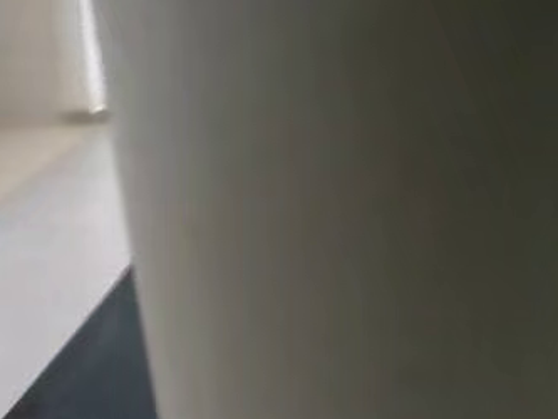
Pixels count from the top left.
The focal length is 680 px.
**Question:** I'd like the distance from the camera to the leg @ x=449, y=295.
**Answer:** 46 mm.

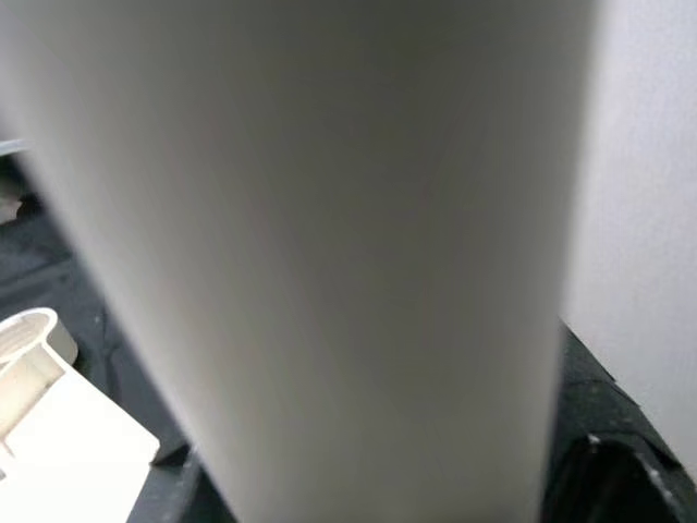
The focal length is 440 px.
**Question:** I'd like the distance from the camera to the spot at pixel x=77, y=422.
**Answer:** 286 mm.

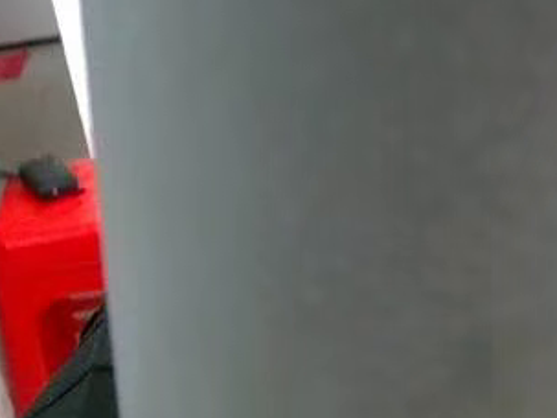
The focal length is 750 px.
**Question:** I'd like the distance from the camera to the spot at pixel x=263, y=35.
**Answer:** 45 mm.

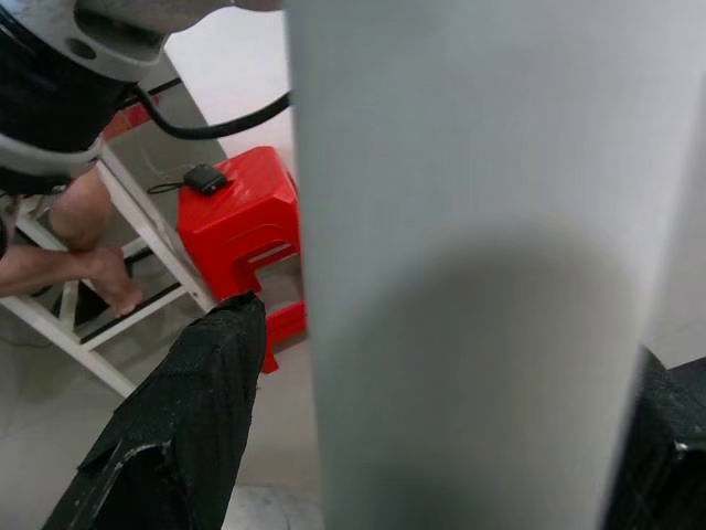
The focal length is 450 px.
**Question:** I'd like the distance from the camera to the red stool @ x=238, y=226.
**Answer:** 883 mm.

